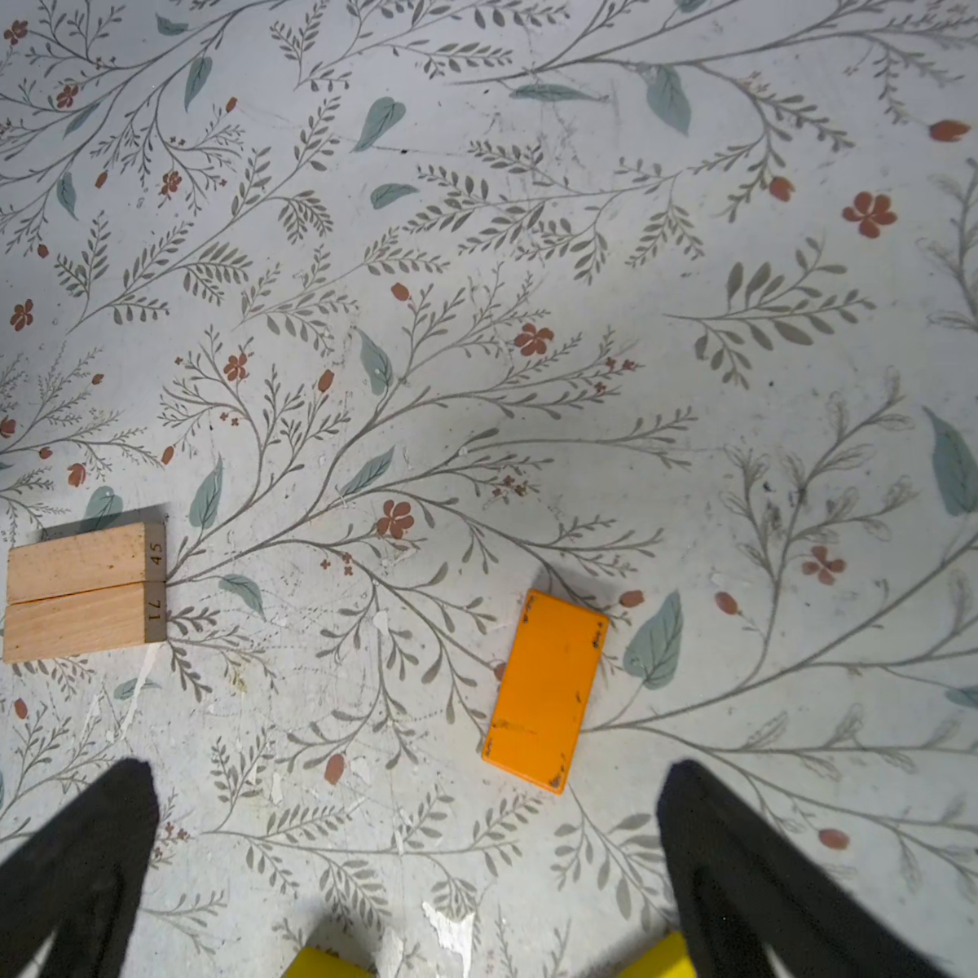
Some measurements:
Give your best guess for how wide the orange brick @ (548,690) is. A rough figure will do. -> 3 cm
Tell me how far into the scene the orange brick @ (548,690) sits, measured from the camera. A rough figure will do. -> 19 cm
